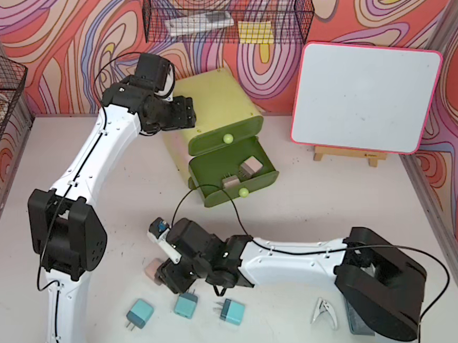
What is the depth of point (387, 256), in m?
0.504
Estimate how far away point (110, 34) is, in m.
1.050
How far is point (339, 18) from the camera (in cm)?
101.9
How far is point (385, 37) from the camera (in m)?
1.063
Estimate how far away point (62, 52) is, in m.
1.083
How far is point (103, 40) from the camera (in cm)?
106.6
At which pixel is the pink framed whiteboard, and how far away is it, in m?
(348, 95), 1.027 m
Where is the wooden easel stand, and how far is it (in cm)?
(320, 152), 108.5 cm
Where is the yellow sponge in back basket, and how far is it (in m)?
(262, 28), 0.919 m
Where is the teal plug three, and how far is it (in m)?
(232, 311), 0.841 m
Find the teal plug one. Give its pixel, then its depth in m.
(140, 312), 0.831 m
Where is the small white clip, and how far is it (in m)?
(322, 305), 0.839 m
